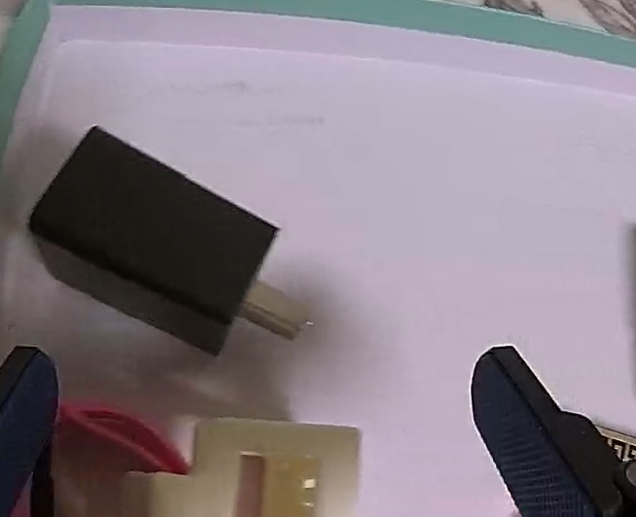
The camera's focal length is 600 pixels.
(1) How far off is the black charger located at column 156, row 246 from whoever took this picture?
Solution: About 122 mm
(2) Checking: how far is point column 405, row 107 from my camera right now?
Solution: About 196 mm
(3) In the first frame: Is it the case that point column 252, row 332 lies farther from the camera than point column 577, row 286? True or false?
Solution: False
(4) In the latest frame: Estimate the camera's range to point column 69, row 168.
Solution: About 122 mm
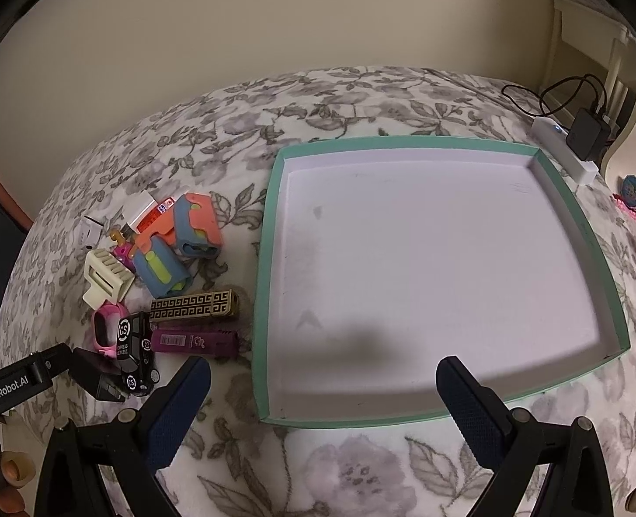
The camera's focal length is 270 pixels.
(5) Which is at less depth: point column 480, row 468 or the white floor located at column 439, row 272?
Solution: Point column 480, row 468
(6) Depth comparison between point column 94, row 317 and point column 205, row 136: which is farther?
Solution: Point column 205, row 136
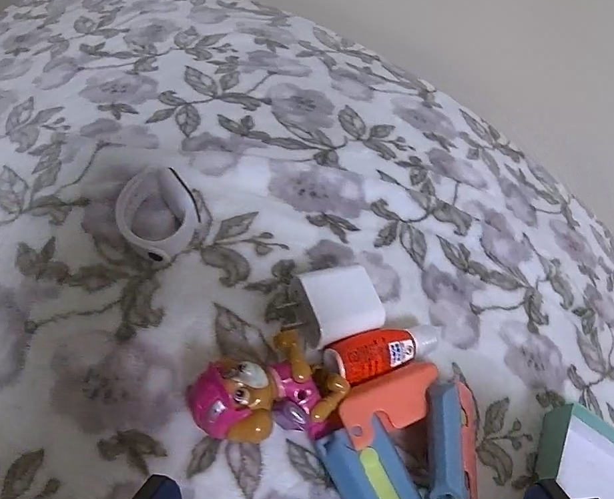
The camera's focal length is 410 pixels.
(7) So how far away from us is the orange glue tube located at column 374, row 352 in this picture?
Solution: About 215 mm
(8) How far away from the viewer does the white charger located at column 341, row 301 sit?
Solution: About 221 mm
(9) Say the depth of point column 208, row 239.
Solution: About 251 mm
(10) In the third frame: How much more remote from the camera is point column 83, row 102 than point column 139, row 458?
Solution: About 133 mm
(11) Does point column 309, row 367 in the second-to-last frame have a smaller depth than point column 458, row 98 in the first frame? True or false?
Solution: True
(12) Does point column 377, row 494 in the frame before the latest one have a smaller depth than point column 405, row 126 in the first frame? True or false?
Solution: True
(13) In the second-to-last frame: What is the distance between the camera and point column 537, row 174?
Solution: About 214 mm
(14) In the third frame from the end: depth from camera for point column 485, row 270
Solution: About 179 mm
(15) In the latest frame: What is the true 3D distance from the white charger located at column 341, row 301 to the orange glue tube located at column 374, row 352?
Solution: About 33 mm
